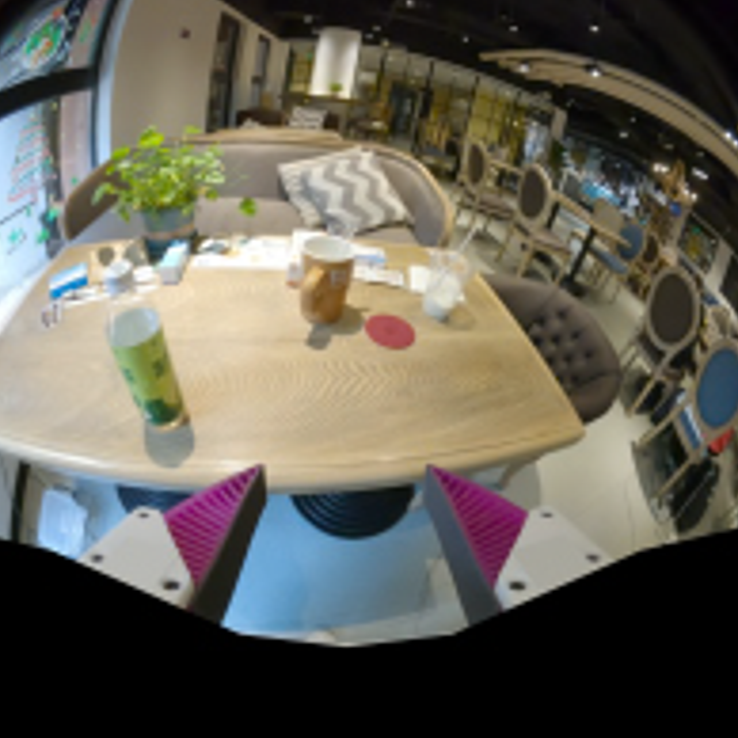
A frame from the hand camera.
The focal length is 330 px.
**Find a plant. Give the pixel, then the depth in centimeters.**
165,180, 49.1 cm

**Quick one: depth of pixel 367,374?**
Close to 49.8 cm.

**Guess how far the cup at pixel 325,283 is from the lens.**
48.8 cm.

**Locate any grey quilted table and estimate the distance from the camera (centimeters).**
I can't see the grey quilted table here.

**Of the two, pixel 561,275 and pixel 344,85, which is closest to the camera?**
Pixel 561,275, it seems.

